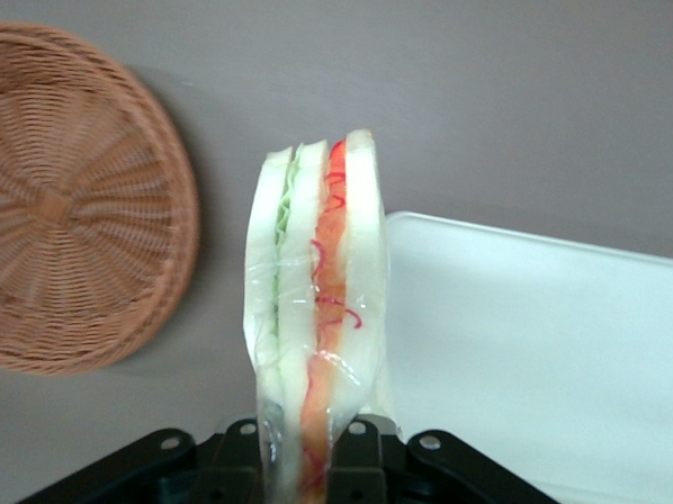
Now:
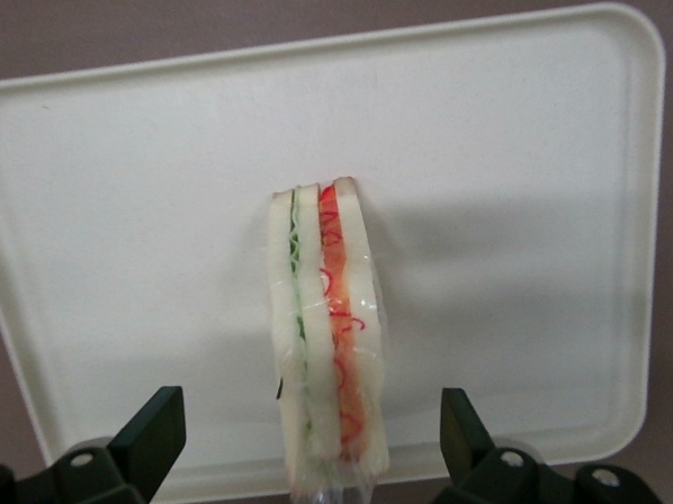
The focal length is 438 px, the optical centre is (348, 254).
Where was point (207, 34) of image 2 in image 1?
[538, 220]
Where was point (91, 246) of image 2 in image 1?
[421, 309]
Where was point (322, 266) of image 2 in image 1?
moved
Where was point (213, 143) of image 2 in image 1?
[516, 276]
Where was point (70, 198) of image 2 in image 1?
[422, 280]
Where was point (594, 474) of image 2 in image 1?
on the gripper
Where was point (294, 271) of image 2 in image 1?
moved
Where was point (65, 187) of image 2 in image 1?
[423, 273]
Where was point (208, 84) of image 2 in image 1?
[527, 246]
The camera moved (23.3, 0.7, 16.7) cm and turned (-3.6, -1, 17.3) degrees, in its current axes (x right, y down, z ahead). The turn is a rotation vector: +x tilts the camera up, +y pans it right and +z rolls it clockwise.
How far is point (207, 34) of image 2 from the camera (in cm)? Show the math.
In image 1: (538, 220)
Lens distortion: small
Corrected for the turn = (538, 220) rotated by (3.6, 1, -17.3) degrees = (526, 135)
Parallax in x = 526 - 207 = 319 px
Pixels from centre = 526 - 348 = 178 px
Depth = (focal length * move right - pixels from centre * move ahead) / parallax = (438 * 23.3 - 178 * 16.7) / 319 = (10205.4 - 2972.6) / 319 = 7232.8 / 319 = 22.7 cm
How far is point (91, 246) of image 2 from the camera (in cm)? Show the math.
In image 1: (421, 309)
Lens distortion: small
Corrected for the turn = (421, 309) rotated by (3.6, 1, -17.3) degrees = (437, 257)
Parallax in x = 437 - 91 = 346 px
Pixels from centre = 437 - 348 = 89 px
Depth = (focal length * move right - pixels from centre * move ahead) / parallax = (438 * 23.3 - 89 * 16.7) / 346 = (10205.4 - 1486.3) / 346 = 8719.1 / 346 = 25.2 cm
